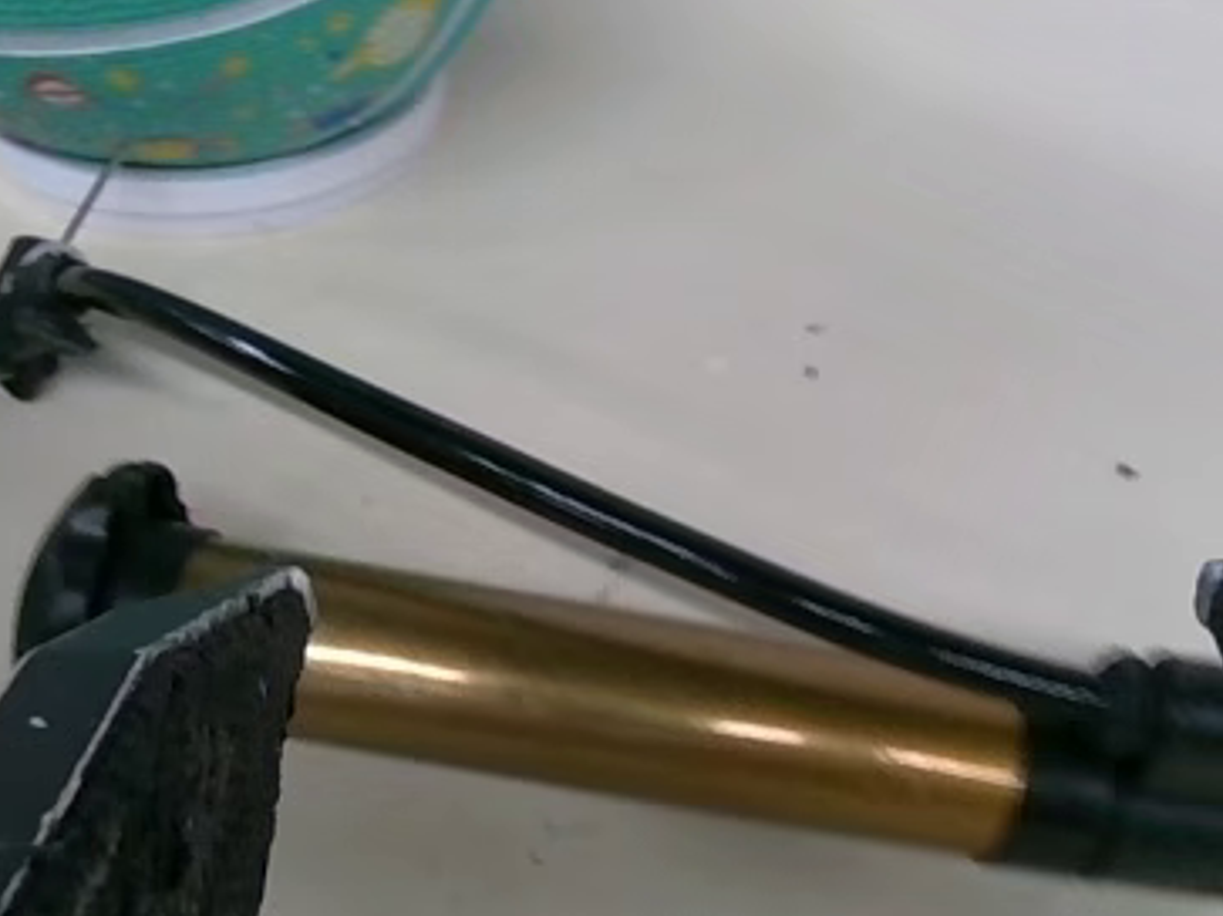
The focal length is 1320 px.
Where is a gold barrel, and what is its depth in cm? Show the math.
Location: (446, 671)
Opposite edges: (585, 786), (616, 610)
Span in pixels = sqrt((616 - 585)^2 + (786 - 610)^2) = 179 px
Actual span ≈ 2.6 cm
Distance from the camera = focal length * actual span / span in pixels = 1320 * 2.6 / 179 = 19.2 cm
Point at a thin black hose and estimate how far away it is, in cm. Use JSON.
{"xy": [574, 503], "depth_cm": 22.8}
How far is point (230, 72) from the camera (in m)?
0.254
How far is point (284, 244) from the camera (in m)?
0.294
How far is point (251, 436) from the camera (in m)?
0.257
